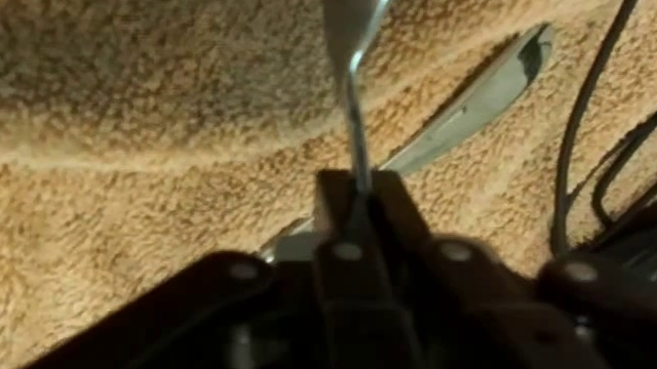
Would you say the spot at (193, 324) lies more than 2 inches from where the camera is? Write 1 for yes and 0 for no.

1

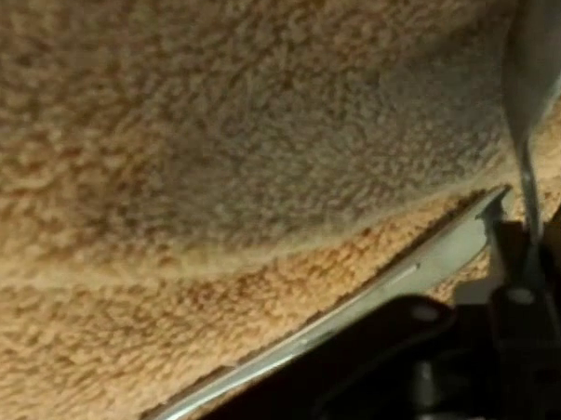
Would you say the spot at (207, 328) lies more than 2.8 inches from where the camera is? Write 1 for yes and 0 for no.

1

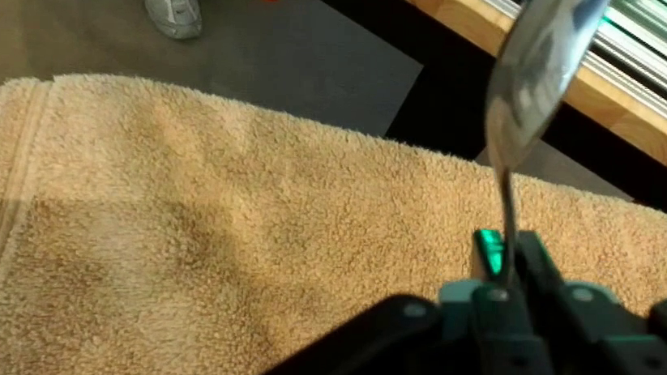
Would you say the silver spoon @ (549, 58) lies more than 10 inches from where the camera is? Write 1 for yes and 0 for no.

0

